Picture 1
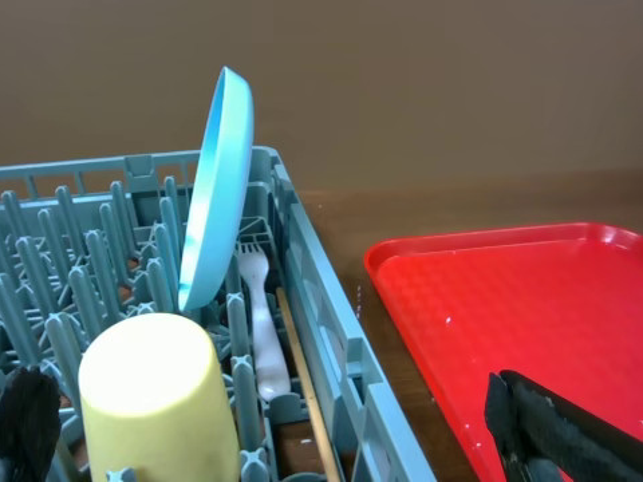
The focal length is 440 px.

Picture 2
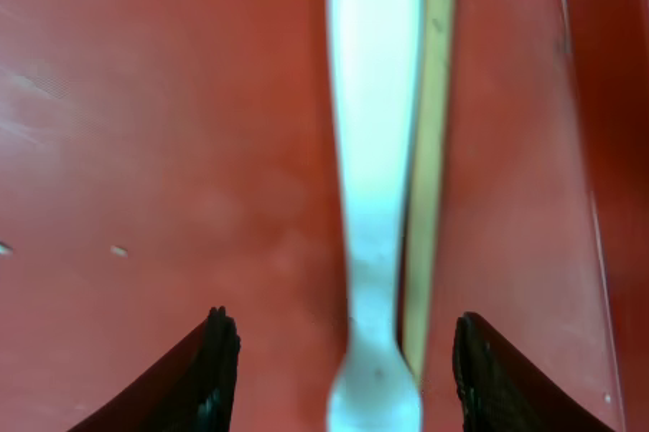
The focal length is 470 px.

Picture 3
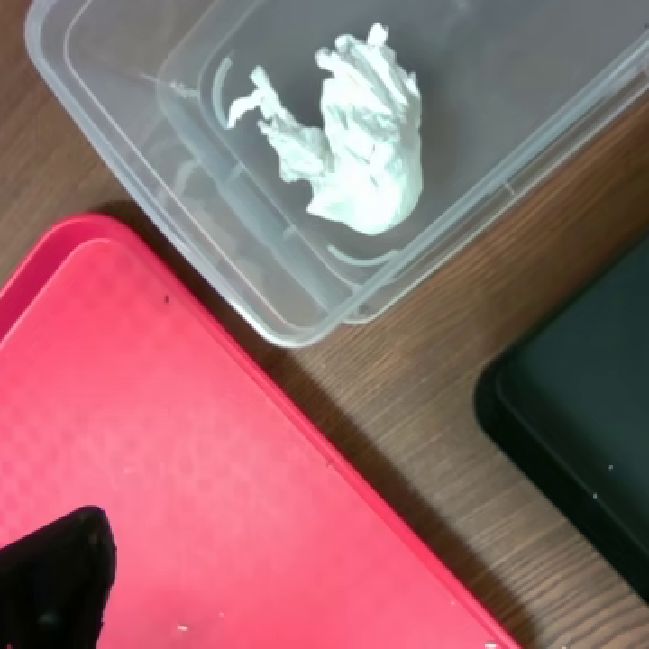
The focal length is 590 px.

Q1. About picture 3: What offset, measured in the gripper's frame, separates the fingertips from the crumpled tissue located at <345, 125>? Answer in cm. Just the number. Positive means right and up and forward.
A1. [-2.5, 4.0, 22.8]

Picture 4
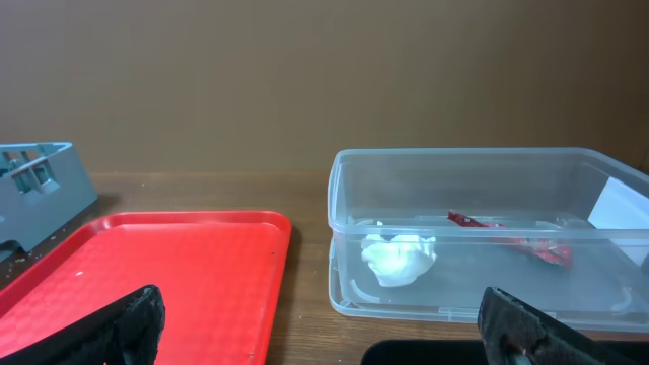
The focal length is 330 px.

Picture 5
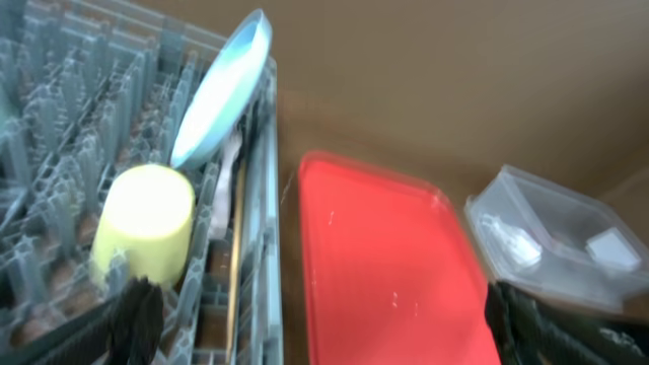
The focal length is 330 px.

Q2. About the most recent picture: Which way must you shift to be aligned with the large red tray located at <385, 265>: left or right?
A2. right

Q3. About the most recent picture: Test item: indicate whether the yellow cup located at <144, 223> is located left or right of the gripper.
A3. left

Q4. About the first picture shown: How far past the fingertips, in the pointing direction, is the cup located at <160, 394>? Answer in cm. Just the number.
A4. 5.5

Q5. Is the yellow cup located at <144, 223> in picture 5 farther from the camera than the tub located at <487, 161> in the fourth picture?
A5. Nope.

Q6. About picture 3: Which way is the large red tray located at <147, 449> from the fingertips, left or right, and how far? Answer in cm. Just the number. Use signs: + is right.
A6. -15.8

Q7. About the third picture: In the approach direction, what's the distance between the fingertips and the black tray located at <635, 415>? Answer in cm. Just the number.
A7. 18.8

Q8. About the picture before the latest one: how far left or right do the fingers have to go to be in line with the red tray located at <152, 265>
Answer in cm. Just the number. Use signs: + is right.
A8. -20.8

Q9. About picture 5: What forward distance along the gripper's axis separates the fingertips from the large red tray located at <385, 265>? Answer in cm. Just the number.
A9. 28.2

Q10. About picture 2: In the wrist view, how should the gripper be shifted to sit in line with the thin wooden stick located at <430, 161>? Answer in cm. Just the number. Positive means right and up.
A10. [2.2, 2.2]

